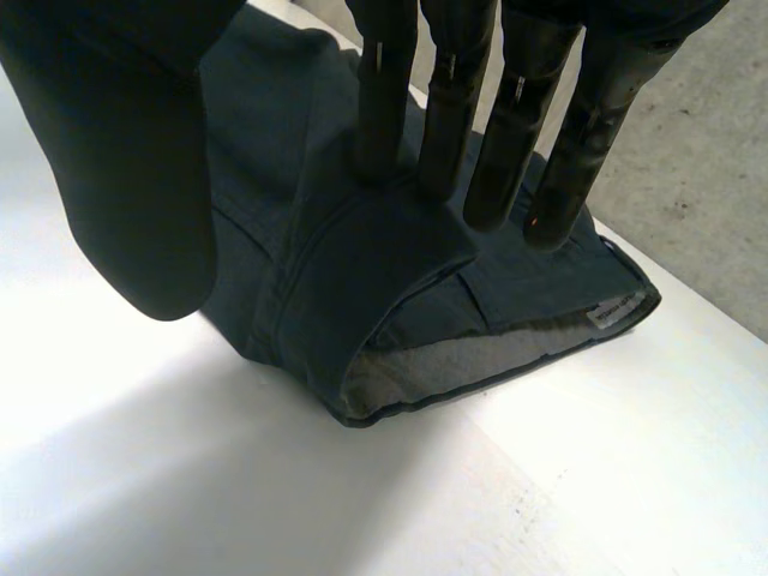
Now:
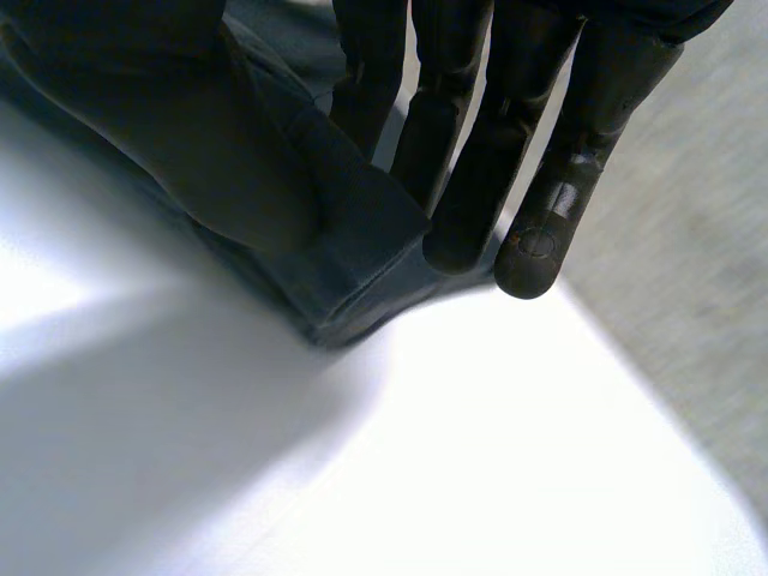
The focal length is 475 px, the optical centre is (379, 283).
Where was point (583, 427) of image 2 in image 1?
[764, 413]
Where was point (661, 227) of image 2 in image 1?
out of view
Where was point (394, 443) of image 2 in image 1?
[615, 419]
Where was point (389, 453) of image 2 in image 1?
[615, 426]
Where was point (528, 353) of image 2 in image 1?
[688, 352]
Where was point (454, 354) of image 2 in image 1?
[630, 354]
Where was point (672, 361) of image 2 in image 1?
out of view
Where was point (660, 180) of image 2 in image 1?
out of view
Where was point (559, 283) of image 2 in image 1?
[692, 291]
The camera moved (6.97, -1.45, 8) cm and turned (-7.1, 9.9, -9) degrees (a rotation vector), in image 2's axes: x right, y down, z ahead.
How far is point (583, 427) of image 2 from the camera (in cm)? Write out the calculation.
Same point in image 1: (764, 413)
Lens distortion: small
Without the rotation = (764, 413) rotated by (7.1, -9.9, 9) degrees = (619, 386)
Disparity in y = 386 − 427 = -41 px
Pixels from centre = 386 − 283 = 103 px
Depth = (focal length × move down − pixels from centre × move ahead) ÷ disparity = (475 × (-1.45) − 103 × 8) ÷ (-41) = (-688.75 − 824) ÷ (-41) = -1512.75 ÷ (-41) = 36.9 cm
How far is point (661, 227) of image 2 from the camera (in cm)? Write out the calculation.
Same point in image 1: out of view, so can't triangulate
Depth ≈ 53.7 cm
